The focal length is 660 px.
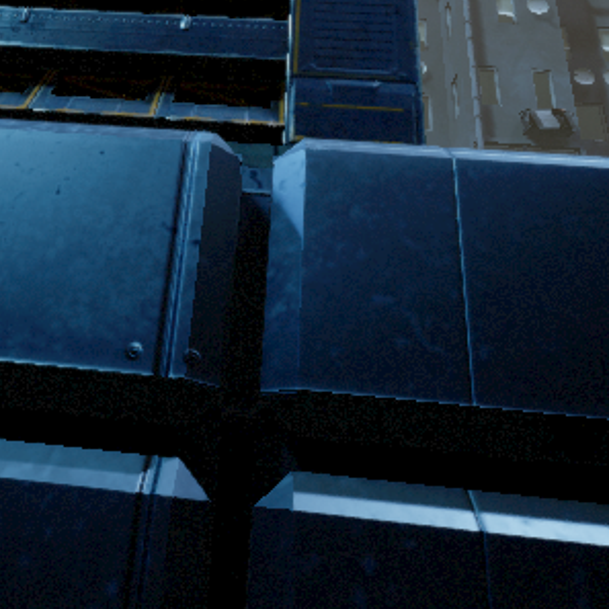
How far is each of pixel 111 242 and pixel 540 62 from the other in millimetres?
20298

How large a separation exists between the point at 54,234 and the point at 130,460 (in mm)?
621

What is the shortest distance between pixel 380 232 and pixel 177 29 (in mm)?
1334

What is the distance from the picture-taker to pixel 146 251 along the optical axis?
5.71ft

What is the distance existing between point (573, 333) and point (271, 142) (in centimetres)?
125

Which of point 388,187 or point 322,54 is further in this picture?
point 322,54

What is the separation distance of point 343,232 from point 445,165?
1.21 ft

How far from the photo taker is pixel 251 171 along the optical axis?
2.31 meters

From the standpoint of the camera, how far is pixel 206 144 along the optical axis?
6.07ft

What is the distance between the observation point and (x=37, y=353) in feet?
5.36

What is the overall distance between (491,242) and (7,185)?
1349mm

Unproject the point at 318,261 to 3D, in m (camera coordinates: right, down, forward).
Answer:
(0.03, -0.13, 1.78)

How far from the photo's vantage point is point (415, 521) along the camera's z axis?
163 centimetres

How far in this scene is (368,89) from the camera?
246cm

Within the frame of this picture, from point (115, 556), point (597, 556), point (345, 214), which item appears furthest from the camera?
point (345, 214)

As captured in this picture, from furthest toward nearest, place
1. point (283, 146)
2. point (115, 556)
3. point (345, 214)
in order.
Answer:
point (283, 146), point (345, 214), point (115, 556)

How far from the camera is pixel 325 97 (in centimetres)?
244

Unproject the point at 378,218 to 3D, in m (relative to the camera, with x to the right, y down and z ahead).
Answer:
(0.19, -0.25, 1.83)

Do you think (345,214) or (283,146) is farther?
(283,146)

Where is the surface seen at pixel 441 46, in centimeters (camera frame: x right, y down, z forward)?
(442, -846, 2107)

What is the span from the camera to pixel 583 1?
22105 millimetres

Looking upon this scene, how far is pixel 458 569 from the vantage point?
1.61 meters

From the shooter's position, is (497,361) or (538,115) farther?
(538,115)
